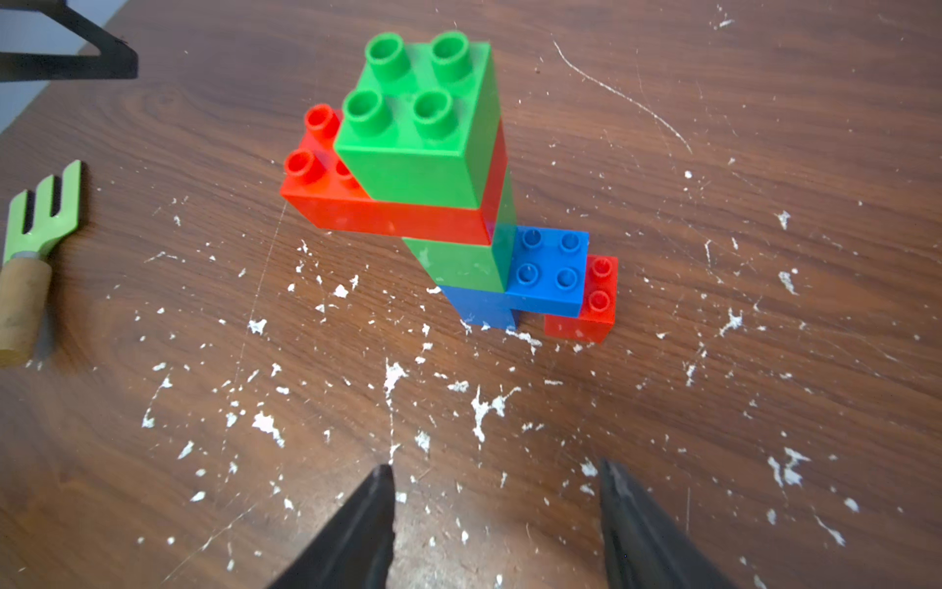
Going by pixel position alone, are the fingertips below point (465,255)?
Yes.

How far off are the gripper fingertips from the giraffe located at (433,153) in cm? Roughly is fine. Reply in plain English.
Around 8 centimetres, I'd say.

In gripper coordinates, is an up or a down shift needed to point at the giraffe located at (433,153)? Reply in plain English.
It's up in the gripper's frame.

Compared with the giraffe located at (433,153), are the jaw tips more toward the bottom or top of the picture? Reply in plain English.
The jaw tips are closer to the bottom edge than the giraffe located at (433,153).

